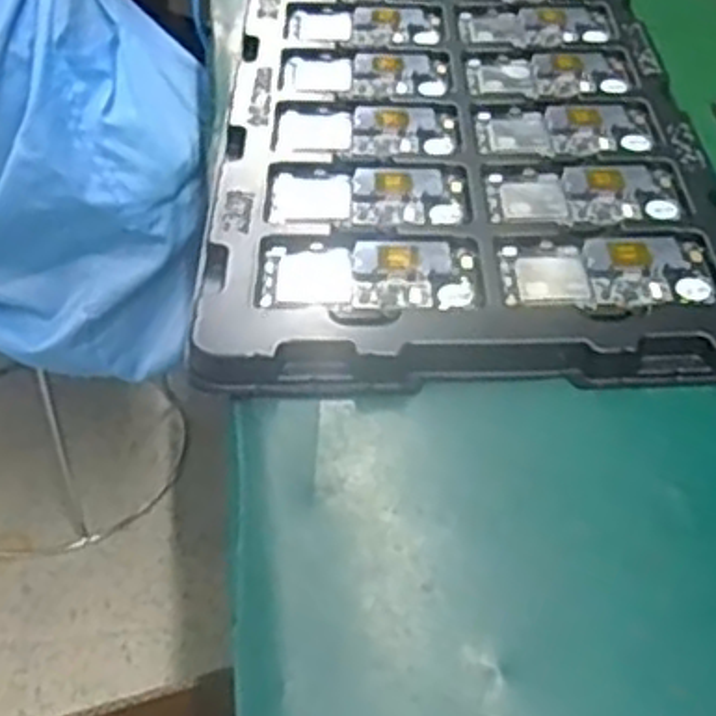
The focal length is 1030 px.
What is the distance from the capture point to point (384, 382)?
560 mm

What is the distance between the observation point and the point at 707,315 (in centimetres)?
57.2

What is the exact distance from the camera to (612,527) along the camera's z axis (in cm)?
50.1

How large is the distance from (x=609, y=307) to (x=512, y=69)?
0.289 metres

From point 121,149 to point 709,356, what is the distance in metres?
0.643

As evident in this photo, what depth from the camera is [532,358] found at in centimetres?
55.4

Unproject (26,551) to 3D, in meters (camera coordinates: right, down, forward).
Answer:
(-0.414, 0.242, 1.347)

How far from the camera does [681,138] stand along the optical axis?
70.2 cm

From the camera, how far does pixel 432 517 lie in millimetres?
501

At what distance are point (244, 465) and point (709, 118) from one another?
1.543 ft

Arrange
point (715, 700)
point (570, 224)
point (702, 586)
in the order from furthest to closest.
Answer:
1. point (570, 224)
2. point (702, 586)
3. point (715, 700)

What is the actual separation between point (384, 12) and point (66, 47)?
31.2 centimetres

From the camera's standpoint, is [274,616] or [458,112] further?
[458,112]

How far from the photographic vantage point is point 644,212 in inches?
25.76

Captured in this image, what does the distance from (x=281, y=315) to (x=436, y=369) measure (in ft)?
0.303

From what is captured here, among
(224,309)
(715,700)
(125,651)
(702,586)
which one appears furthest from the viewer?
(125,651)

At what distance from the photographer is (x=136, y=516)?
139.8cm

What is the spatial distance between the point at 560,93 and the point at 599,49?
0.241ft

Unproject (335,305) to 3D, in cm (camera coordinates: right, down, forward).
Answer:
(-1.2, -3.0, 58.8)

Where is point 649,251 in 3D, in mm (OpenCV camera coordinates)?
(178, -65, 619)

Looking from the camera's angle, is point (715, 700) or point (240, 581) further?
point (240, 581)

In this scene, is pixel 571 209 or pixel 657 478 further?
pixel 571 209

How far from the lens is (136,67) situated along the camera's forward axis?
3.337 ft
